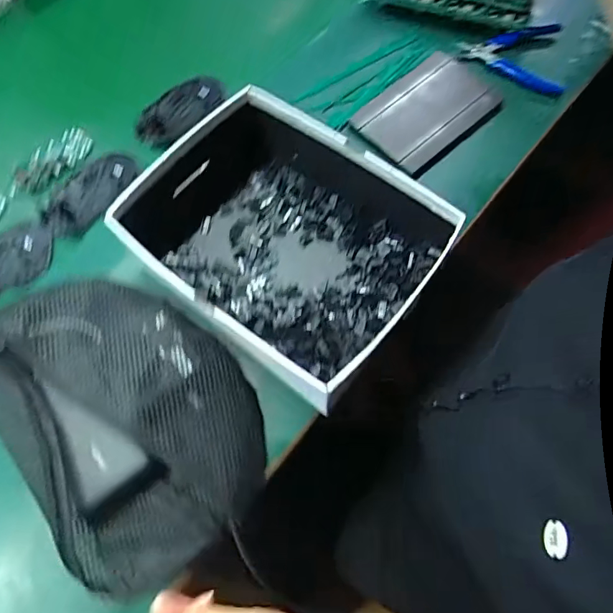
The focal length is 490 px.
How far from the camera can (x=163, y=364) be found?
16.24 inches

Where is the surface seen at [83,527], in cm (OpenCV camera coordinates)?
(-16.9, 16.7, 36.9)

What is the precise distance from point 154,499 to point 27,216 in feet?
1.08

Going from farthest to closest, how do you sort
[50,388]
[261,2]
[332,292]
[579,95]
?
[261,2] → [579,95] → [332,292] → [50,388]

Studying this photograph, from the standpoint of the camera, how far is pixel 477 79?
57.0 centimetres

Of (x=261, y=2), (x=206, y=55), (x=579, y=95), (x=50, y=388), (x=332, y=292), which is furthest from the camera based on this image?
(x=206, y=55)

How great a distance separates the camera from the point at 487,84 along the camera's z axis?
1.854 ft

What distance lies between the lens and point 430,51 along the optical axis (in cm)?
60.0

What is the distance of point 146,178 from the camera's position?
42.7 cm

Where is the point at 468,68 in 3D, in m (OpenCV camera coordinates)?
(0.194, -0.285, 0.582)

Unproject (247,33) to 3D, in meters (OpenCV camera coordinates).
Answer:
(-0.137, -0.630, 1.123)

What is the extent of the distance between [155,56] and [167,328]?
1037 mm

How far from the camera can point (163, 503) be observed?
393mm

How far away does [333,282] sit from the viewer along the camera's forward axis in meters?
0.47

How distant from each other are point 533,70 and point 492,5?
9.3 cm

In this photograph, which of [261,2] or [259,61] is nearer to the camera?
[261,2]

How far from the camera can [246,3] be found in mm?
1012

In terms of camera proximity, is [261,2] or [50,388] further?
[261,2]

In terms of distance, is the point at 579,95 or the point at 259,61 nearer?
the point at 579,95

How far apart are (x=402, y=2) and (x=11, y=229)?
0.55 metres

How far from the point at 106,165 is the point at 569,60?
0.56m

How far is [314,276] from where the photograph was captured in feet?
1.55
